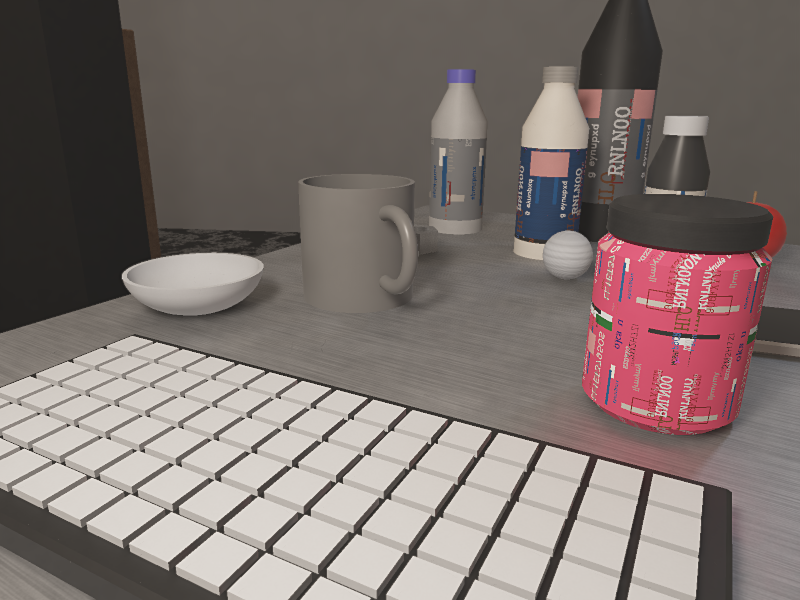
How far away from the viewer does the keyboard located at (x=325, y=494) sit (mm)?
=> 204
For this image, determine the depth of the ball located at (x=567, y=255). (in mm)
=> 474
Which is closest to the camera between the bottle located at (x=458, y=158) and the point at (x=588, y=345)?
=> point at (x=588, y=345)
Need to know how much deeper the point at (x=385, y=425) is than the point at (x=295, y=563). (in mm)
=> 68
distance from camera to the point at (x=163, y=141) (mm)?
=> 3800
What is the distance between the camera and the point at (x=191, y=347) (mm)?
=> 356
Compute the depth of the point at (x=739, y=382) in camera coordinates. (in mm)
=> 262
